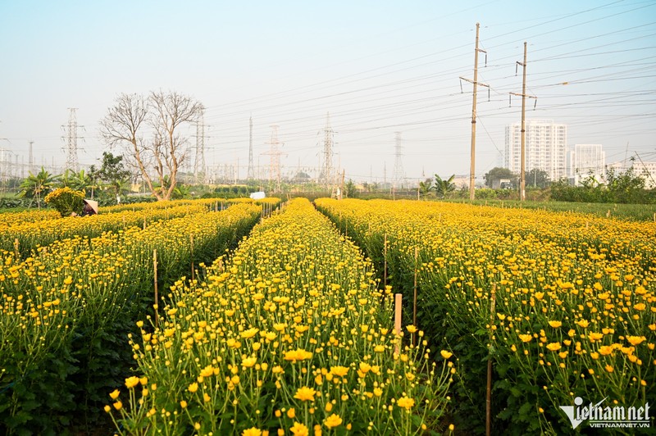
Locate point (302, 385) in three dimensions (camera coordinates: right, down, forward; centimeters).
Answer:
(-15, 101, 272)

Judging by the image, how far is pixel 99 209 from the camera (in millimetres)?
22453

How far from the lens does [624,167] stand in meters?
43.6

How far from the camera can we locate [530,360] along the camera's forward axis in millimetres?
3648

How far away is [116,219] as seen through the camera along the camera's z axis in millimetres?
14555

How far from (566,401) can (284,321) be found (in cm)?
218

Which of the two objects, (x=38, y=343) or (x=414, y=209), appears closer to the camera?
(x=38, y=343)

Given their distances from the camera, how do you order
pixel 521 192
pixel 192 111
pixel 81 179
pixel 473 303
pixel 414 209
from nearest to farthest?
pixel 473 303
pixel 414 209
pixel 521 192
pixel 81 179
pixel 192 111

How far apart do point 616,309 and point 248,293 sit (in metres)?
3.34

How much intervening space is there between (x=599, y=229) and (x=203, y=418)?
35.4 ft

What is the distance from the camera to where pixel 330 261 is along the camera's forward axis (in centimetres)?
632

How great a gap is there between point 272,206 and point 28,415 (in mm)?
33250

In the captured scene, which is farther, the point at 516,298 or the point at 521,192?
the point at 521,192

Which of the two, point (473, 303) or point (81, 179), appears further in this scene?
point (81, 179)

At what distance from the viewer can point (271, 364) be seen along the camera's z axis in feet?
9.54

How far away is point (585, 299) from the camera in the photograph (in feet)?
13.8

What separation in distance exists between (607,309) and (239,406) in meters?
3.00

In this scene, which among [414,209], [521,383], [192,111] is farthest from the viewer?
[192,111]

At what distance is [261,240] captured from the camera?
782cm

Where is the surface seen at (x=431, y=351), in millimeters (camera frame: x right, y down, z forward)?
(1527, 1962, 6656)

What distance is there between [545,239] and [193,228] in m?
7.78

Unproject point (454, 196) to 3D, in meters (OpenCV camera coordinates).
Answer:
(12.05, -2.07, 43.00)

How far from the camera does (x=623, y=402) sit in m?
2.77
